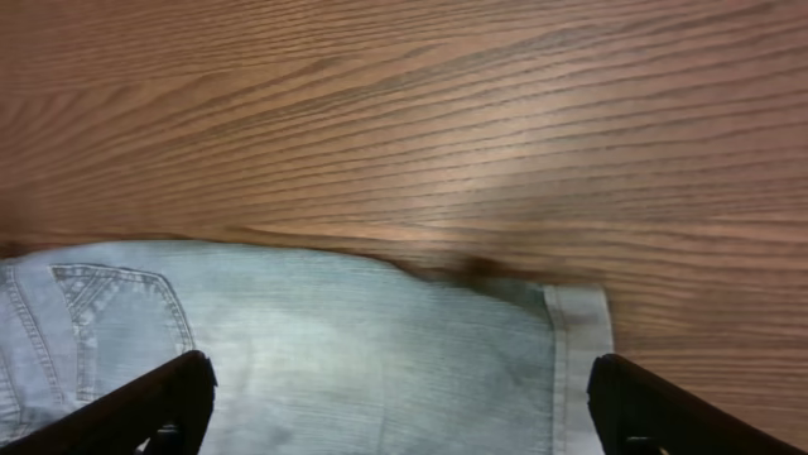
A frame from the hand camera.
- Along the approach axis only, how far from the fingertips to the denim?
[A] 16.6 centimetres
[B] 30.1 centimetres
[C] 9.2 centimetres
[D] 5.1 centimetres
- A
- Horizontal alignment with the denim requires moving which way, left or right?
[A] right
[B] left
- B
